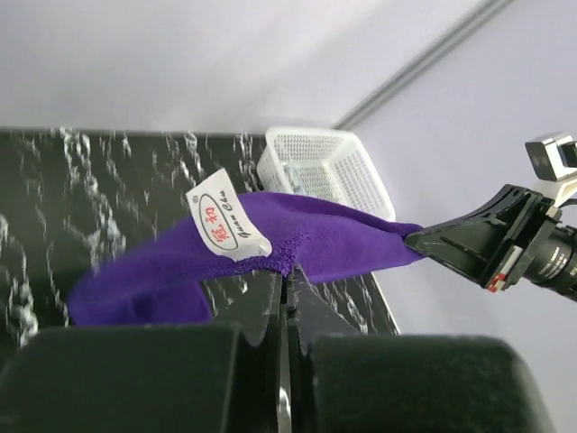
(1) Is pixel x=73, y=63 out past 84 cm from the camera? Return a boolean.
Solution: false
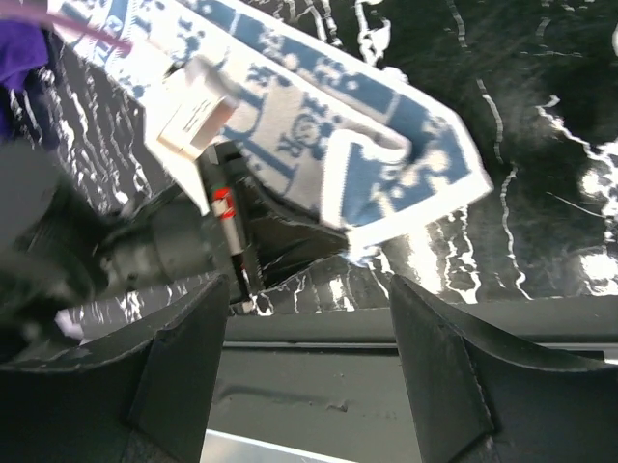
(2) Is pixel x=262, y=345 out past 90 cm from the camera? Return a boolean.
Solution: false
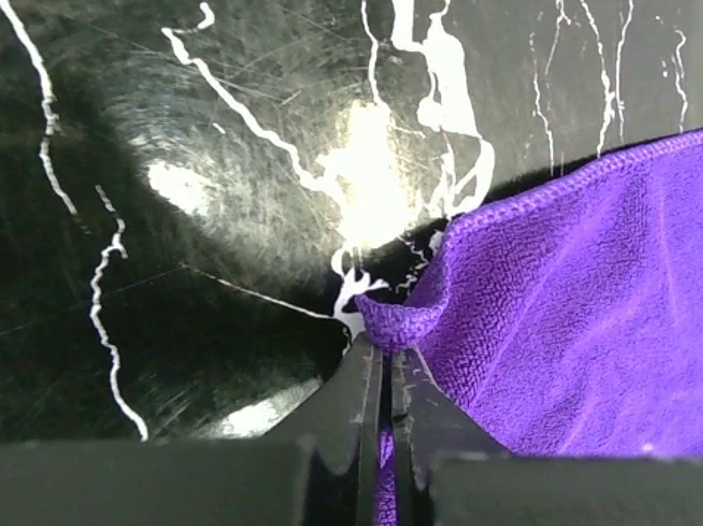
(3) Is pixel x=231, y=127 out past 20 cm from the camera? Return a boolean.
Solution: false
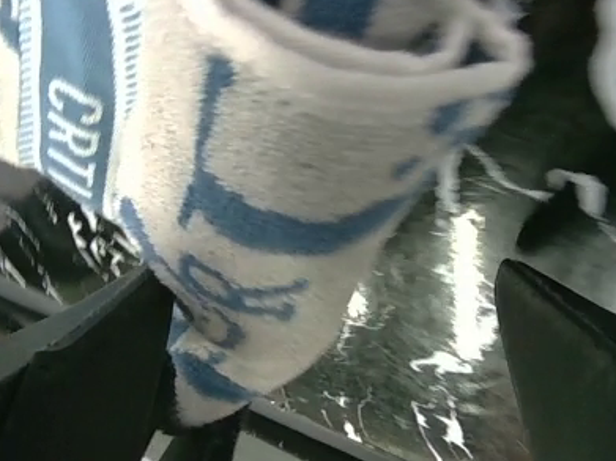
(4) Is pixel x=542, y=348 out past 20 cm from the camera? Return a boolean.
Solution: false
